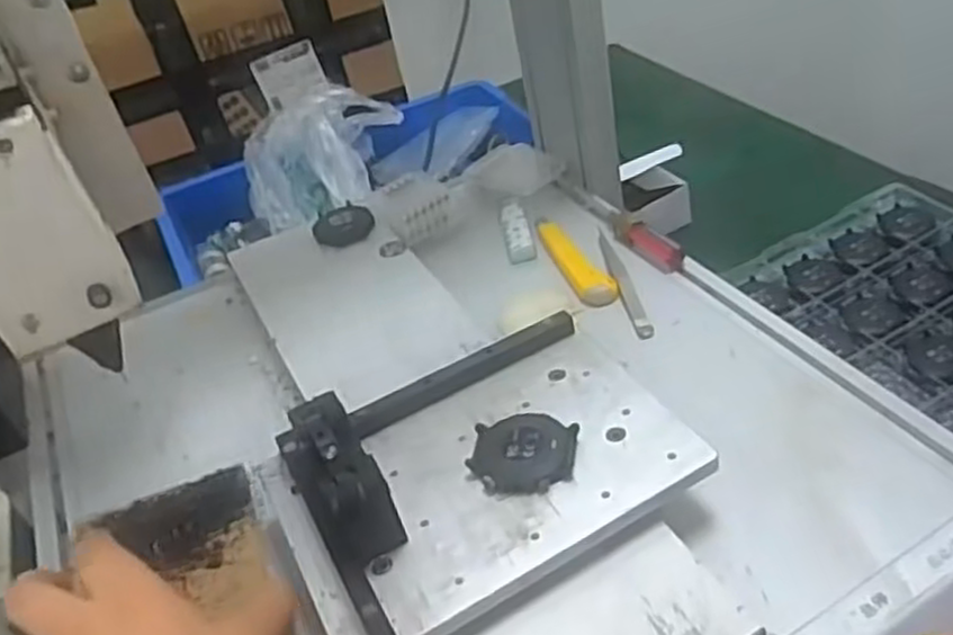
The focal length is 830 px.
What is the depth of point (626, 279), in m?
0.594
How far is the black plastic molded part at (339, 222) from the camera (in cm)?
67.0
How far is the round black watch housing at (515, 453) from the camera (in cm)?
42.5
